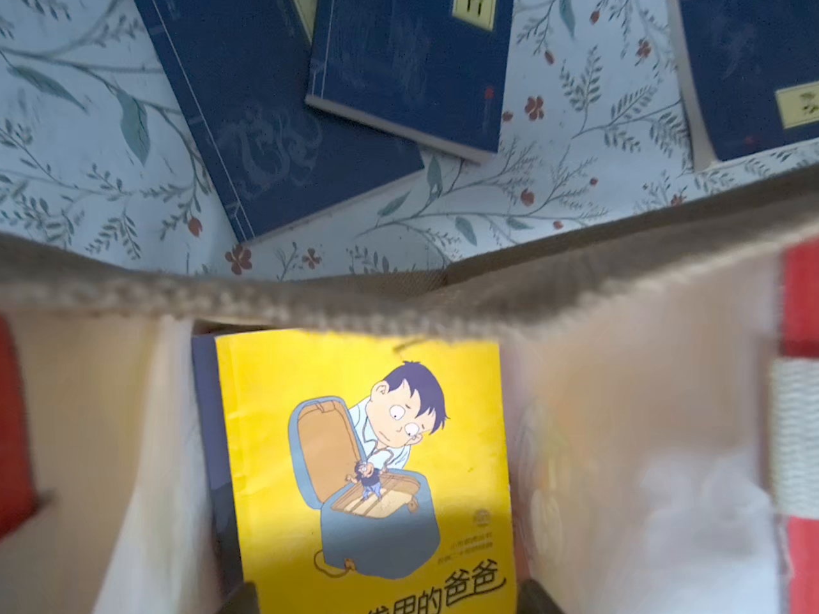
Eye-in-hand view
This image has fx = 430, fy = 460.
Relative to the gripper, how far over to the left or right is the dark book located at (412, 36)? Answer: It's 1.8 centimeters to the right.
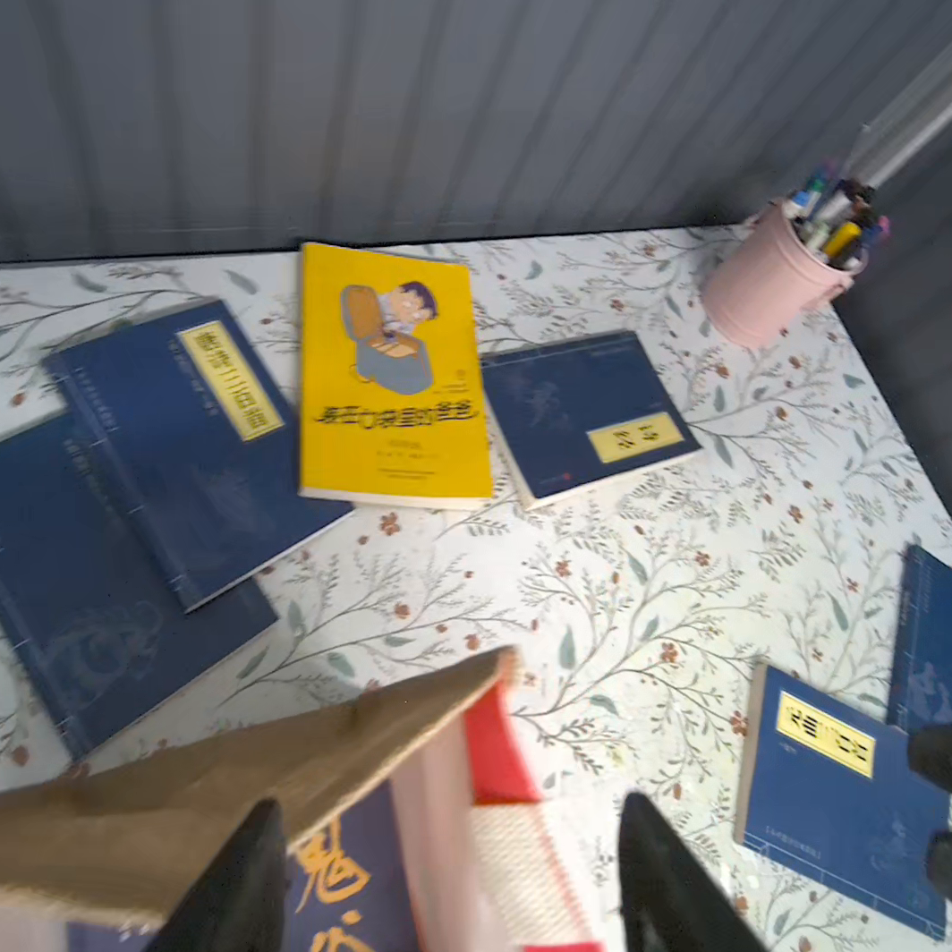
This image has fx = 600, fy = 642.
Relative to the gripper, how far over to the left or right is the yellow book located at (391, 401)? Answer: It's 4.3 centimeters to the left.
